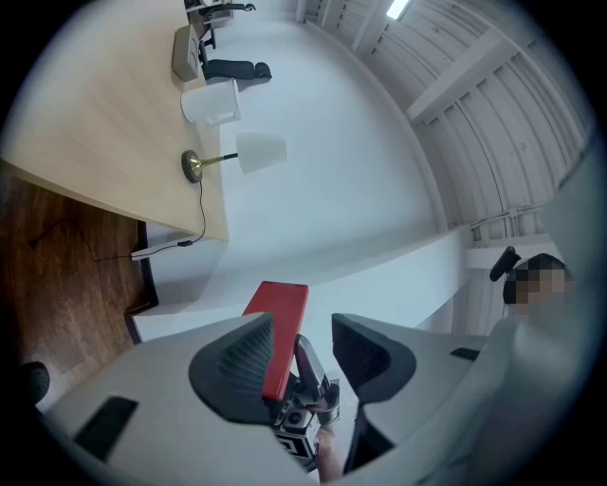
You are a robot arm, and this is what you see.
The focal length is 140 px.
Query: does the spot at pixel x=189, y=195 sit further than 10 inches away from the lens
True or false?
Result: True
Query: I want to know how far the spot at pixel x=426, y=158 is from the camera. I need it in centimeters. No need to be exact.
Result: 115 centimeters
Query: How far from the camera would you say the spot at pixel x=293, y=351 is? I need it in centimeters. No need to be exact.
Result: 18 centimeters
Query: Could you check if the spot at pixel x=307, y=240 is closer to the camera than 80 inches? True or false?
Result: True
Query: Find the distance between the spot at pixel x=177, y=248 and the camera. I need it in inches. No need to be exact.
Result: 33 inches
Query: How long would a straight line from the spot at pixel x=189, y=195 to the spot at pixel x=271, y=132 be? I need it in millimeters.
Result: 918 millimeters
